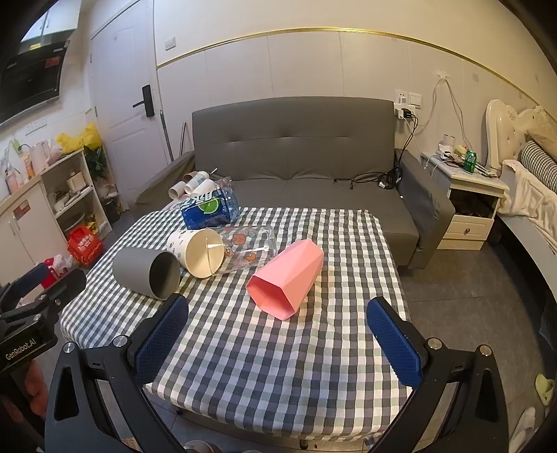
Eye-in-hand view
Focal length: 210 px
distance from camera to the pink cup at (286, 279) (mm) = 225
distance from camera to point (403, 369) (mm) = 60
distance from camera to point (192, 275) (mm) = 318
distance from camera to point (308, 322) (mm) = 235
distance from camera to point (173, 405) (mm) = 165
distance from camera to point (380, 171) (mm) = 1009
